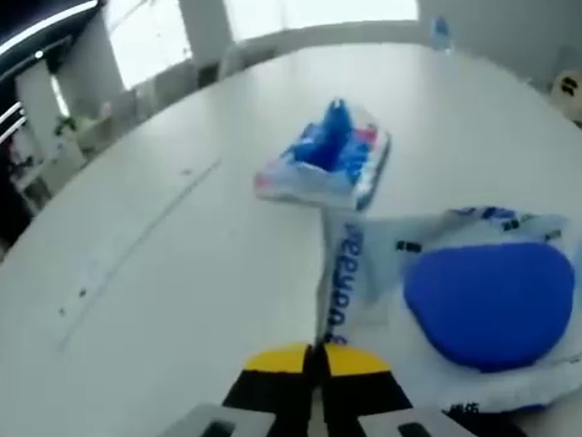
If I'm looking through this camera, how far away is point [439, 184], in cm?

19.7 centimetres

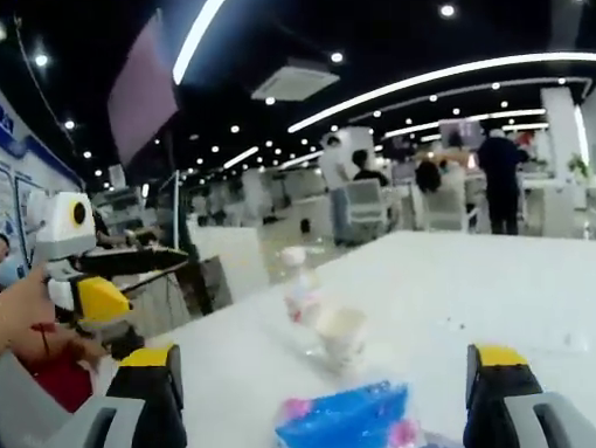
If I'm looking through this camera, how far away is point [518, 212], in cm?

168.4 centimetres

